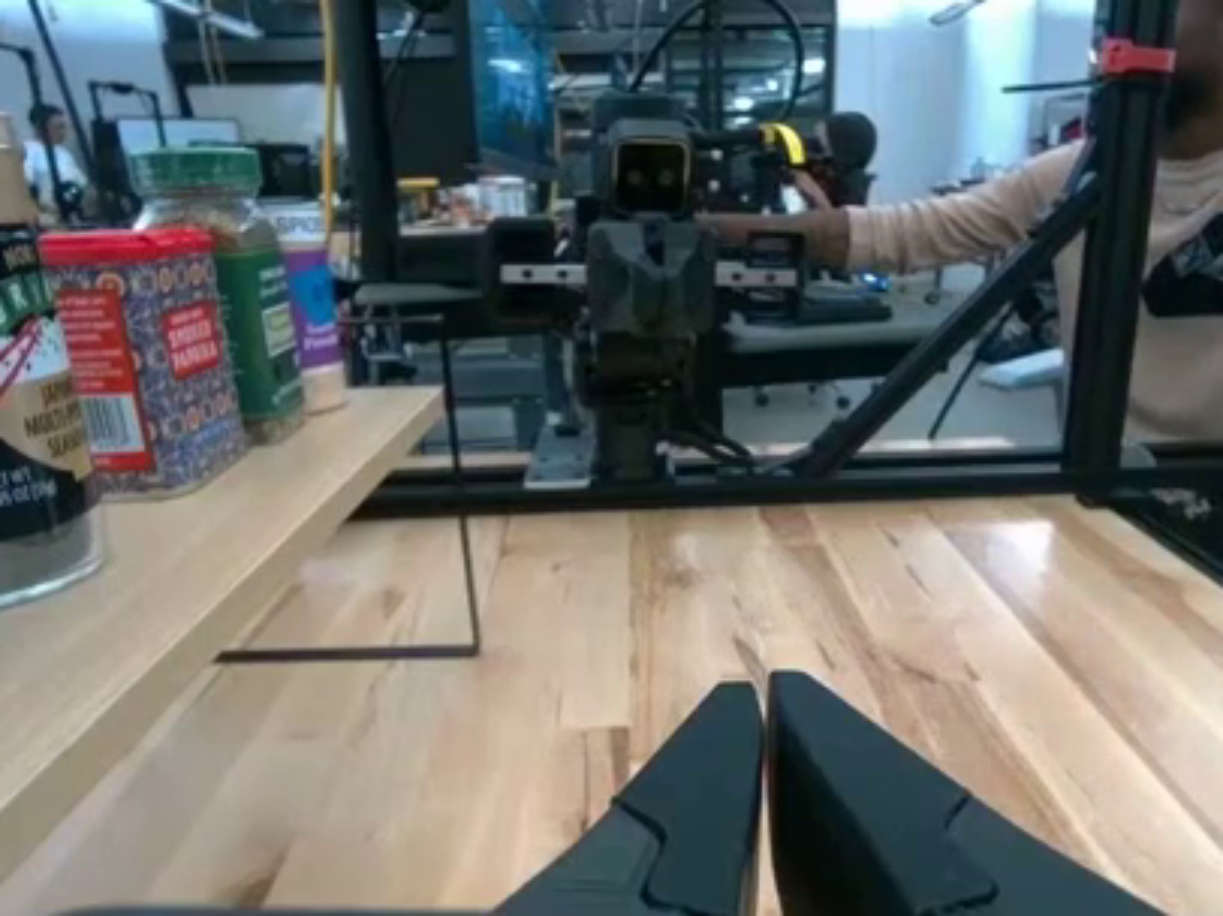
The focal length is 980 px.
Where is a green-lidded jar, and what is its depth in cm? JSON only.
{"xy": [197, 182], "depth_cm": 36.0}
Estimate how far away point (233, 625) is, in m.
0.253
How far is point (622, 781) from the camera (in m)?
0.431
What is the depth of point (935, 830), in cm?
6.8
